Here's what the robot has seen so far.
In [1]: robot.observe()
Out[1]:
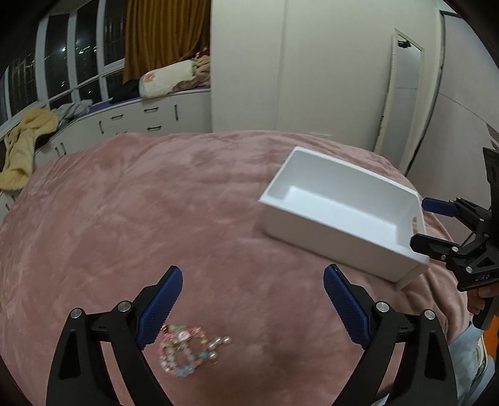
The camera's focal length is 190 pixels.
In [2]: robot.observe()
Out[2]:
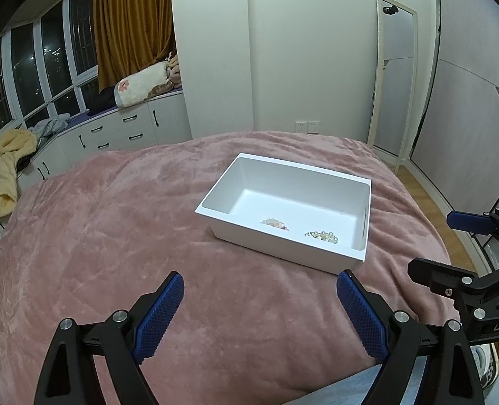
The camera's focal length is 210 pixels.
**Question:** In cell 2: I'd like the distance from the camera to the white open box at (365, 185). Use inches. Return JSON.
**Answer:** {"value_in": 14.4}

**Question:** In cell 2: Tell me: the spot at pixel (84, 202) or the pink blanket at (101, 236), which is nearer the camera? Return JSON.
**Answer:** {"value": "pink blanket at (101, 236)"}

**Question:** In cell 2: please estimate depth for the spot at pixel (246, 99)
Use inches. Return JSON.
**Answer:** {"value_in": 43.3}

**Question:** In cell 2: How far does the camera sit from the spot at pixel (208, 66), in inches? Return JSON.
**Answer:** {"value_in": 37.1}

